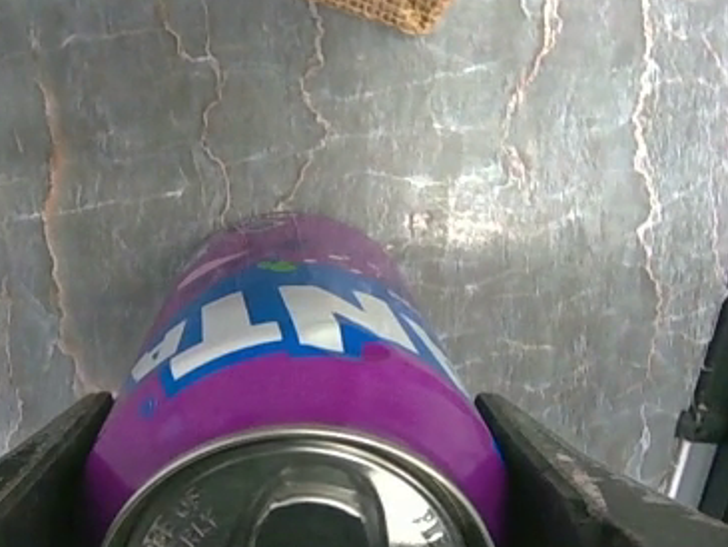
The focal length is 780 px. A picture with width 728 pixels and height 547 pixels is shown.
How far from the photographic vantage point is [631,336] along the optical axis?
218 mm

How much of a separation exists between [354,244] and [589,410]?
0.091 m

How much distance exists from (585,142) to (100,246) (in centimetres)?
12.6

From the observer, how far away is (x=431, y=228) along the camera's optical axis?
8.03 inches

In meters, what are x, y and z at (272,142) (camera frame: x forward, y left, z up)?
(0.194, 0.023, 0.032)

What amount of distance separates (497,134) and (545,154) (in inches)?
0.53

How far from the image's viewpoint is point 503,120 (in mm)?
199

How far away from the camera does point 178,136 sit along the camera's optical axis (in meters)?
0.191

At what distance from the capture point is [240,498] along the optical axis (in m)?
0.094

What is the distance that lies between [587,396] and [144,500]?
0.156 metres

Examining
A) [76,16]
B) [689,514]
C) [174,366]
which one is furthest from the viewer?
[76,16]

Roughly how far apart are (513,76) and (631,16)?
0.031 metres

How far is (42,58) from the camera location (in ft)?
0.600

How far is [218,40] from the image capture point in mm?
186

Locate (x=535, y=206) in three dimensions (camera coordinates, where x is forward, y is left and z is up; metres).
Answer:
(0.205, -0.044, 0.017)

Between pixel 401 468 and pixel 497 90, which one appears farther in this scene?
pixel 497 90

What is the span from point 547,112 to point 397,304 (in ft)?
0.263

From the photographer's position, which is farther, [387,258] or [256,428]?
[387,258]

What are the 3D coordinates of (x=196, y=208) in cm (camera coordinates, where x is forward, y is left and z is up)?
(19.6, 4.3, 1.6)

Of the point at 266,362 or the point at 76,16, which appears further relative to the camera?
the point at 76,16

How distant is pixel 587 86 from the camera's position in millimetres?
199

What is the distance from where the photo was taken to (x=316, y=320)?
116 millimetres

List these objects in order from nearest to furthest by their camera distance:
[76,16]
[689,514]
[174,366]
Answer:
[689,514] < [174,366] < [76,16]
